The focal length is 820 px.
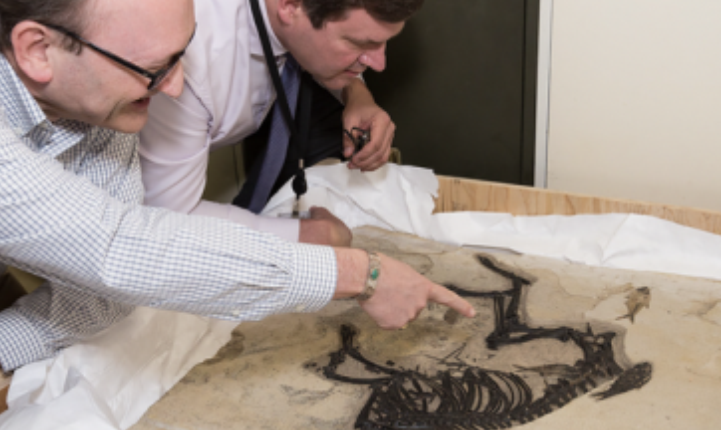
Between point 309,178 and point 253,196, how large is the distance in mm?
151

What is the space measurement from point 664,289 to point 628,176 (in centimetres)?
49

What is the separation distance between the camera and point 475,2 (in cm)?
202

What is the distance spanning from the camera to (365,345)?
4.85 feet

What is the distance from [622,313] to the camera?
1.53 m

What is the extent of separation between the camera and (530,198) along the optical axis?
1.95m

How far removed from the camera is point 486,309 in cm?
157

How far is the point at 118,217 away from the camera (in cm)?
109

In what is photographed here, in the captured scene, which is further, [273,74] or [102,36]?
[273,74]

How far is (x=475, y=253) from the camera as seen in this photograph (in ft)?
5.86

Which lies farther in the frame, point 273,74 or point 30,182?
point 273,74

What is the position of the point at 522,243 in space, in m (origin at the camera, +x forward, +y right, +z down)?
(1.81, 0.36, 0.07)

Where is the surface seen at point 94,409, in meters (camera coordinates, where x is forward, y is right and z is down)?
(1.13, -0.37, 0.27)

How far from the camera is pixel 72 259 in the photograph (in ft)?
3.45

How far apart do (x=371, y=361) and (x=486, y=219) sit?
0.58m

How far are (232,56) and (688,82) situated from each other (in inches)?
40.3

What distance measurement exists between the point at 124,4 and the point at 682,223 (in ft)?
4.24

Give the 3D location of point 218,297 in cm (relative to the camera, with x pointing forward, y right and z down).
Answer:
(115, -20, 12)

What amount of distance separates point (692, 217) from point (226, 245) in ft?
3.67

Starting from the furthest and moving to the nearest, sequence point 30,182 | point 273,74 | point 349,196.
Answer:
point 349,196, point 273,74, point 30,182

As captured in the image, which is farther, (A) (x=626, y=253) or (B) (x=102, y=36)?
(A) (x=626, y=253)

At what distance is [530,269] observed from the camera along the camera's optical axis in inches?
67.0

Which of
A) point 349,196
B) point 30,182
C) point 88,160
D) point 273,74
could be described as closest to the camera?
point 30,182
